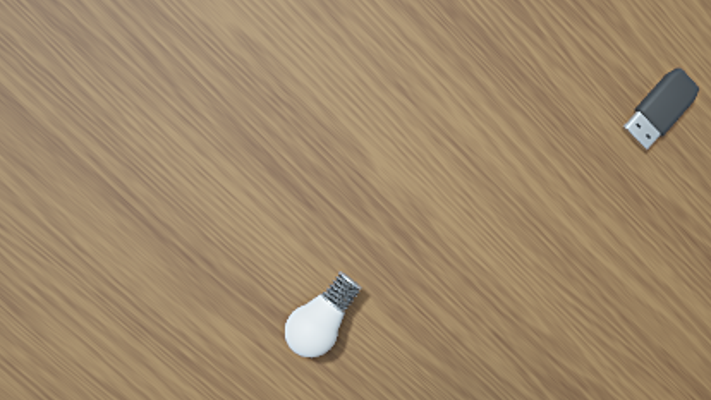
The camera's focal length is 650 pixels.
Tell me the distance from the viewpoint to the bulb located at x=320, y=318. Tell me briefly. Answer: The depth of the bulb located at x=320, y=318 is 290 millimetres.
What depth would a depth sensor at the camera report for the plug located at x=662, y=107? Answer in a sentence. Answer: From the viewpoint of this photo, the plug located at x=662, y=107 is 313 millimetres away.
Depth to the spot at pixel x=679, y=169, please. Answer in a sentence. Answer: From the look of it, the spot at pixel x=679, y=169 is 323 millimetres from the camera.
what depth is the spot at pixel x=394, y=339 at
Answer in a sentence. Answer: From the lens, the spot at pixel x=394, y=339 is about 314 millimetres away.
